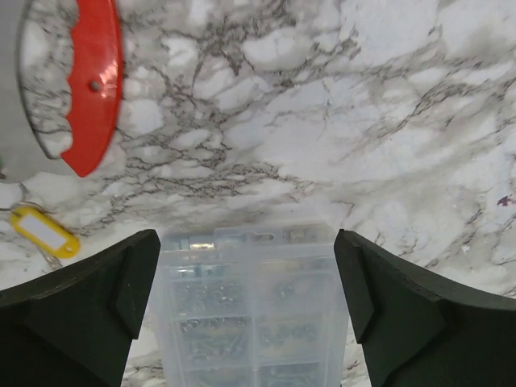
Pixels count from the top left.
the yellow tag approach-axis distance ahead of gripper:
0.045 metres
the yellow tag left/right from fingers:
0.154 metres left
